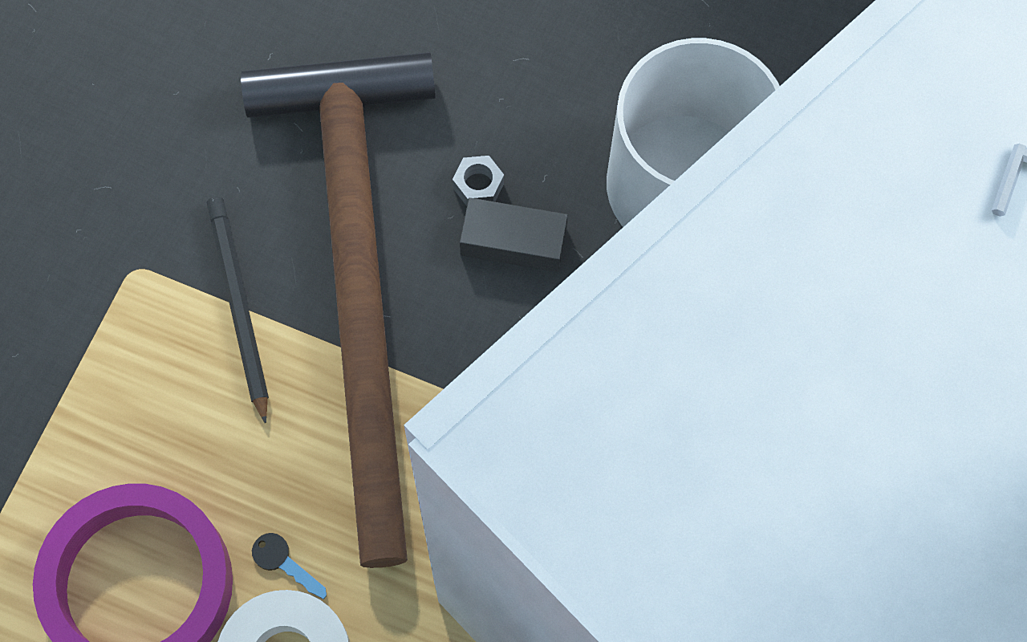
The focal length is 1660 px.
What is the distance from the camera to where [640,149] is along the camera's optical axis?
38.10 inches

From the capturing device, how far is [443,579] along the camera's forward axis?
78.9 cm

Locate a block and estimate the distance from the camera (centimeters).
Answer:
(513,234), 93.1 centimeters

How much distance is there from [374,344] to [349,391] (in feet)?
0.10

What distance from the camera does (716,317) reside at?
59.5 centimetres

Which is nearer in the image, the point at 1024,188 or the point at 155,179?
the point at 1024,188

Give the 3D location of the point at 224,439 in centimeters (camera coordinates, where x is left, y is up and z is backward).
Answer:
(15.9, -6.5, -90.9)

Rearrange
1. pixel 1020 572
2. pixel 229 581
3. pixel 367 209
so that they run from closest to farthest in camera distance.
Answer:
pixel 1020 572
pixel 229 581
pixel 367 209

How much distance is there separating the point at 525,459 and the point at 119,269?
43.9 cm

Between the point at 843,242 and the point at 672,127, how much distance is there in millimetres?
378

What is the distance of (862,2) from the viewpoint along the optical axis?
100.6 centimetres

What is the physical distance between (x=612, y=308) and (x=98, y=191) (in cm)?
46.2

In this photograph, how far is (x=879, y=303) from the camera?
0.60m

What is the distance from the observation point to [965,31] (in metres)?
0.64

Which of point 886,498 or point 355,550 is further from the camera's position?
point 355,550

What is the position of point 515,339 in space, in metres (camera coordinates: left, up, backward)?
(-0.001, -0.007, -0.591)

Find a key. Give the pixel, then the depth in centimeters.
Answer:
(281, 560), 88.3 centimeters

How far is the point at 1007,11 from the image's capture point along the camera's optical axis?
2.093ft

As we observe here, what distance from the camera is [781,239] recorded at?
60.6 centimetres
